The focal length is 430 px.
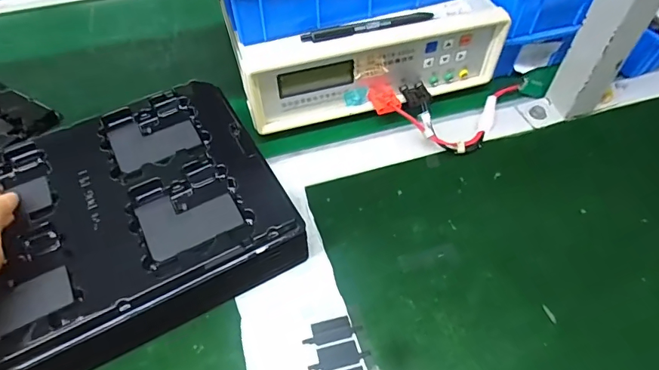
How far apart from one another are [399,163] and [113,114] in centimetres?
29.5

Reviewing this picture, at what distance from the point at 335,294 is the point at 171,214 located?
0.158 meters

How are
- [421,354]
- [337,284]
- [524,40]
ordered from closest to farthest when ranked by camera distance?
1. [421,354]
2. [337,284]
3. [524,40]

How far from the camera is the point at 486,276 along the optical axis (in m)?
0.392

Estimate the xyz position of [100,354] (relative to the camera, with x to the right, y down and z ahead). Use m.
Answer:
(-0.179, 0.133, 0.335)

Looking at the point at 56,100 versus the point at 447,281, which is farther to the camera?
the point at 56,100

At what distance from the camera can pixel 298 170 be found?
1.514ft

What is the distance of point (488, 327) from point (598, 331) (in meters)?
0.090

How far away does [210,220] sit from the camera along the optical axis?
1.198 ft

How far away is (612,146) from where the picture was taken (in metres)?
0.497

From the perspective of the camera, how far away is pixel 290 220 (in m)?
0.356

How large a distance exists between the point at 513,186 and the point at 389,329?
0.205m

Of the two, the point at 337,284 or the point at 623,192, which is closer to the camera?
the point at 337,284

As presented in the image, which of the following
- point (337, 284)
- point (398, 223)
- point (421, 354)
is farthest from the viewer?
point (398, 223)

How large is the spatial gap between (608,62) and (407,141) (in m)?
0.210

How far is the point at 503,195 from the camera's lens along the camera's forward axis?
17.54 inches

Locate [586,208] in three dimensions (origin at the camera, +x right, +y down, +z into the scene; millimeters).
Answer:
(253, 23, 433)

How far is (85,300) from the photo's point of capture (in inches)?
12.45

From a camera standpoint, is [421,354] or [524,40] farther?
[524,40]

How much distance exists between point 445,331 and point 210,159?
0.834ft

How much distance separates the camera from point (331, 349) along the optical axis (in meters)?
0.353

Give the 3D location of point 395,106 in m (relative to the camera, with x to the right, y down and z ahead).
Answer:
(0.072, -0.085, 0.472)

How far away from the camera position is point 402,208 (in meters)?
0.437
